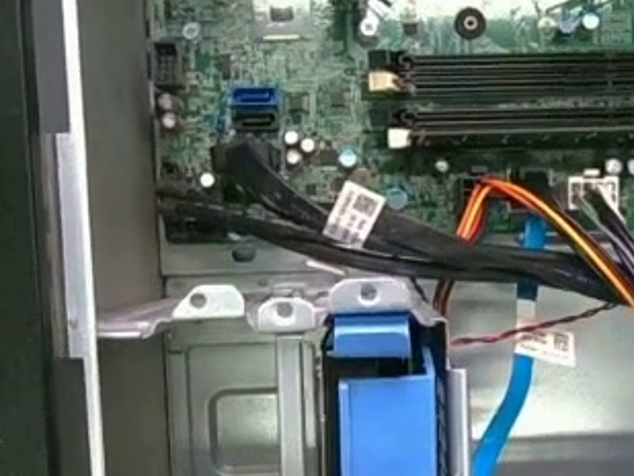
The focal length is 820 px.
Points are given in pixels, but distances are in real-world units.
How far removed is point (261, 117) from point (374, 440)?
0.548ft

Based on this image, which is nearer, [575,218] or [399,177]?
[575,218]

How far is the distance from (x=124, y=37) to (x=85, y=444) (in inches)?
6.24

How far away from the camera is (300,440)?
17.8cm

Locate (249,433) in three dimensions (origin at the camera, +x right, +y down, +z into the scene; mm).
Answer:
(-27, 80, 331)

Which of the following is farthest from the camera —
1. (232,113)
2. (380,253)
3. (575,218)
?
(232,113)

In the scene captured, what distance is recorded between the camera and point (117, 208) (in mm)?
262

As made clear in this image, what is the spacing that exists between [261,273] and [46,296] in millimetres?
169

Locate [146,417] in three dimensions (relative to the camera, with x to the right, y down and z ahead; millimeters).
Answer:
(-60, 64, 293)

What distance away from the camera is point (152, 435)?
0.302 meters

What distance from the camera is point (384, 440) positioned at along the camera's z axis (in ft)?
0.570

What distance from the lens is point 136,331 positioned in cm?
17.9

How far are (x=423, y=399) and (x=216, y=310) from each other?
48 millimetres

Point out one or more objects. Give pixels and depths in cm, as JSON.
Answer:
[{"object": "motherboard", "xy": [565, 54], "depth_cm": 30.8}]

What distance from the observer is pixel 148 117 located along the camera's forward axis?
0.315 meters

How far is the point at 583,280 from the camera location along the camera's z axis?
0.261m

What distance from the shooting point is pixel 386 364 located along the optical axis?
0.178 metres

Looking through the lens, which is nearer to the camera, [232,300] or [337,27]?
[232,300]
